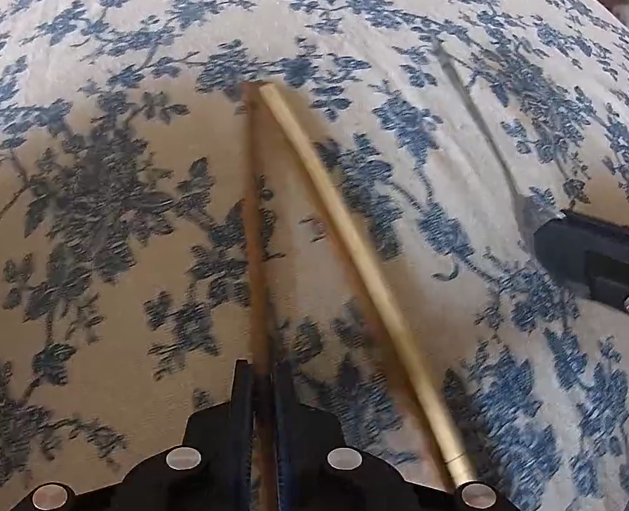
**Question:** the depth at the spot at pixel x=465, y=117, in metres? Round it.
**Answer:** Somewhere near 0.19 m.

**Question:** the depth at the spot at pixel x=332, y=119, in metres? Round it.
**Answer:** Somewhere near 0.18 m.

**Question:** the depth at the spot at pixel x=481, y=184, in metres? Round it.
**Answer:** Somewhere near 0.17 m.

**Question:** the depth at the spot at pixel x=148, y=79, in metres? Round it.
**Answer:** Somewhere near 0.19 m.

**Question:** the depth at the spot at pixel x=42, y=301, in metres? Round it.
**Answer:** Somewhere near 0.13 m.

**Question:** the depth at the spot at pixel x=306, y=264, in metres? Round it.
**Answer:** Somewhere near 0.15 m.

